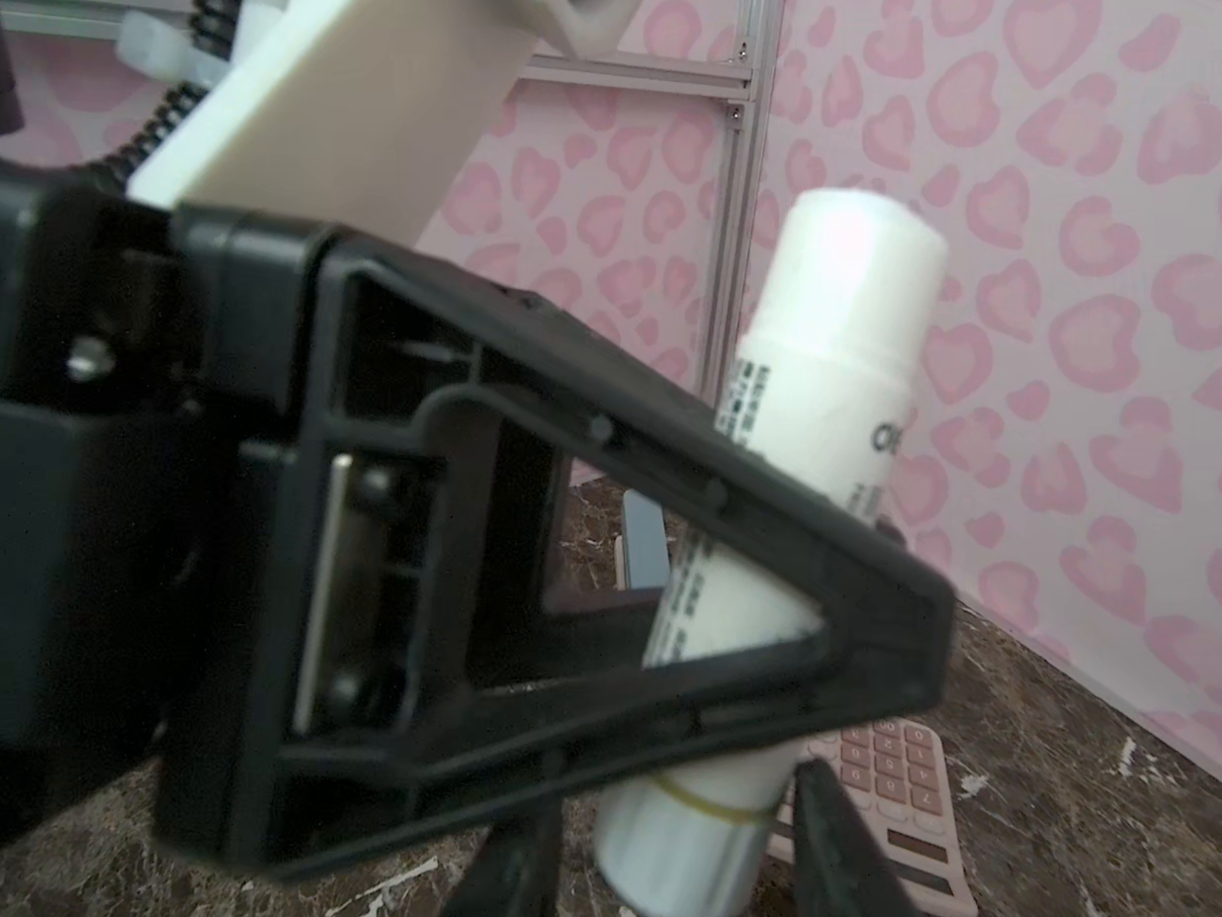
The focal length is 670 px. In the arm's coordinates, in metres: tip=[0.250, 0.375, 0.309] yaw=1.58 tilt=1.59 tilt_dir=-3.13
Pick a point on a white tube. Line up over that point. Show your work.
White tube: at (815, 403)
Spot straight below the gripper: (667, 750)
Error right in the image ≈ 0.014 m
Error up in the image ≈ 0.010 m
Image right, in the arm's axes = (cos(yaw), sin(yaw)) = (cos(1.58), sin(1.58)) = (-0.009, 1.000)
Image up, in the arm's axes = (-sin(yaw), cos(yaw)) = (-1.000, -0.009)
Move = error right × image right + error up × image up = 0.014 × (-0.009, 1.000) + 0.010 × (-1.000, -0.009) = (-0.010, 0.014) m
New position = tip + move = (0.250, 0.375) + (-0.010, 0.014) = (0.240, 0.389) m
Length of the move = √((-0.010)² + 0.014²) = 0.017 m
Lined up to begin with (within 0.02 m)? 0.017 < 0.02, so yes
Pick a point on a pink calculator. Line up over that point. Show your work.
Pink calculator: at (888, 757)
Spot straight below the gripper: (667, 750)
Error right in the image ≈ 0.171 m
Error up in the image ≈ 0.225 m
Image right, in the arm's axes = (cos(yaw), sin(yaw)) = (cos(1.58), sin(1.58)) = (-0.009, 1.000)
Image up, in the arm's axes = (-sin(yaw), cos(yaw)) = (-1.000, -0.009)
Move = error right × image right + error up × image up = 0.171 × (-0.009, 1.000) + 0.225 × (-1.000, -0.009) = (-0.227, 0.169) m
New position = tip + move = (0.250, 0.375) + (-0.227, 0.169) = (0.023, 0.544) m
Length of the move = √((-0.227)² + 0.169²) = 0.283 m
Lined up to begin with (within 0.02 m)? 0.283 ≥ 0.02, so no
